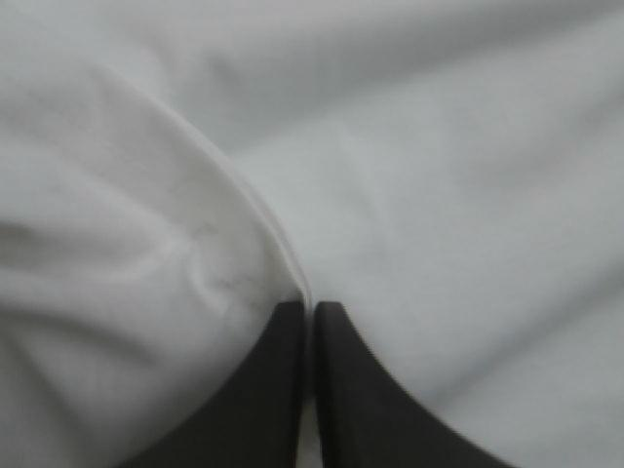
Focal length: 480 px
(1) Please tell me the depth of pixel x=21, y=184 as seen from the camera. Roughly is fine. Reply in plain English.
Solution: It's 10 centimetres away.
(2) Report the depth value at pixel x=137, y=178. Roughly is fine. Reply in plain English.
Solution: Estimated at 12 centimetres.
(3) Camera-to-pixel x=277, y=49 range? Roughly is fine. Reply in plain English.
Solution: Depth: 13 centimetres.
